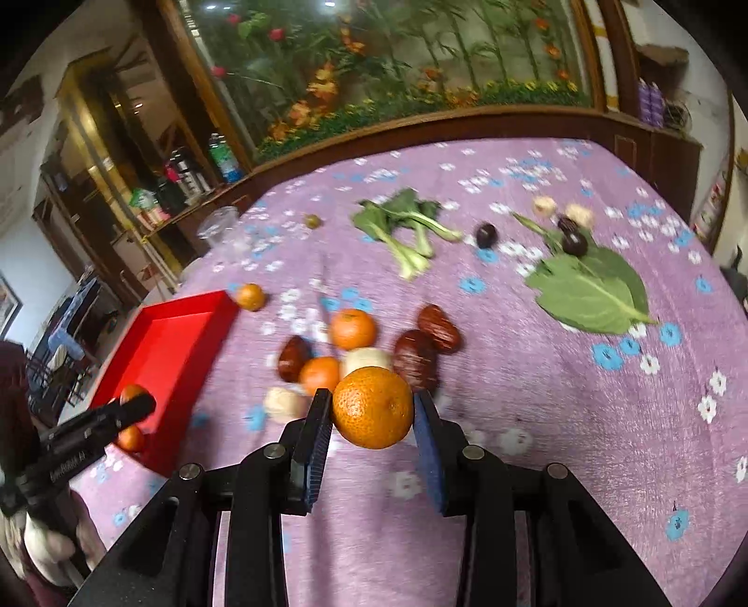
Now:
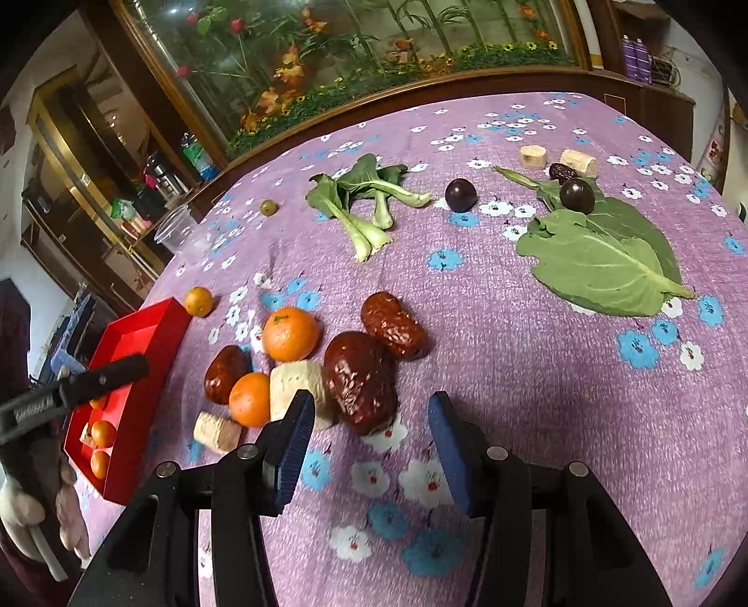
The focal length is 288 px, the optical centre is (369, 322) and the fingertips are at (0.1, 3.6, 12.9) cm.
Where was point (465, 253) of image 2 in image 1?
[487, 282]
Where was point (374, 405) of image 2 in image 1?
[429, 380]
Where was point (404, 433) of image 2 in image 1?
[447, 401]
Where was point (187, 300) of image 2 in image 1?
[242, 294]
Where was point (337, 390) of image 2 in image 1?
[405, 368]
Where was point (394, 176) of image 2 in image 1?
[430, 211]
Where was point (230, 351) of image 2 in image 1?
[297, 339]
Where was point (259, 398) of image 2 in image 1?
[333, 375]
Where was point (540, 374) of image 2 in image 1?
[537, 368]
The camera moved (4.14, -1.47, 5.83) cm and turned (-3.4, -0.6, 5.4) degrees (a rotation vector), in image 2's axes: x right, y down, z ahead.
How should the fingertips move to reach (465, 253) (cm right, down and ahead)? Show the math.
Match in image 1: (487, 282)
Lens distortion: too large to triangulate
Estimated depth ≈ 18.5 cm
Right of the camera ≈ 6.5 cm
Down from the camera ≈ -4.7 cm
From the fingertips = (right, down, depth) − fingertips = (6.5, -4.7, 18.5) − (0.1, 3.6, 12.9) = (6.4, -8.3, 5.6) cm
Between the fingers? no
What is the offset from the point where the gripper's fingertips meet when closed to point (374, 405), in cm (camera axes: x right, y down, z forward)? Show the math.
Match in image 1: (429, 380)
Lens distortion: small
Corrected for the turn = (429, 380) rotated by (3.4, 0.6, -5.4) degrees = (436, 357)
Disparity in x = 436 − 374 = 62 px
Pixels from centre = 436 − 369 = 67 px
Depth = (focal length × move right − pixels from centre × move ahead) ÷ disparity = (288 × 4.14 − 67 × 5.83) ÷ 62 = (1192.32 − 390.61) ÷ 62 = 801.71 ÷ 62 = 12.9 cm
Right of the camera = (x − centre x) × depth ÷ focal length = (374 − 369) × 12.9 ÷ 288 = 0.2 cm
Down from the camera = (y − centre y) × depth ÷ focal length = (405 − 322) × 12.9 ÷ 288 = 3.7 cm
From the fingertips = (right, down, depth) − fingertips = (0.2, 3.7, 12.9) − (0.1, 3.6, 12.9) = (0.1, 0.1, 0.0) cm
Between the fingers? yes
